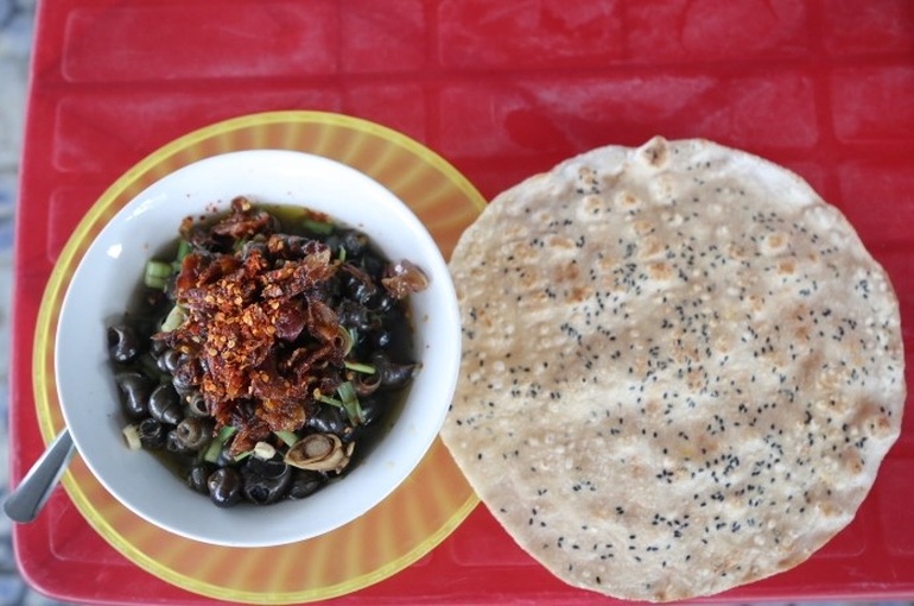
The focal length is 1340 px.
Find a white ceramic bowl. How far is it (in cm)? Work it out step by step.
Position in the image: (122, 278)
Opposite edges: (83, 456), (421, 225)
Apparent size = √((421 - 83)² + (456 - 225)²) = 409 px
Real size ≈ 16.8 cm
Distance = focal length · real size / apparent size = 1340 · 16.8 / 409 = 55.0 cm
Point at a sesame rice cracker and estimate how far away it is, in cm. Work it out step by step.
Position in the image: (673, 370)
Opposite edges: (524, 184), (816, 548)
Apparent size = √((816 - 524)² + (548 - 184)²) = 467 px
Real size ≈ 21.3 cm
Distance = focal length · real size / apparent size = 1340 · 21.3 / 467 = 61.1 cm
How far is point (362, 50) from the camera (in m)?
0.68
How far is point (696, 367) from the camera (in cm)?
60.6
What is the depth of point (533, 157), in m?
0.67
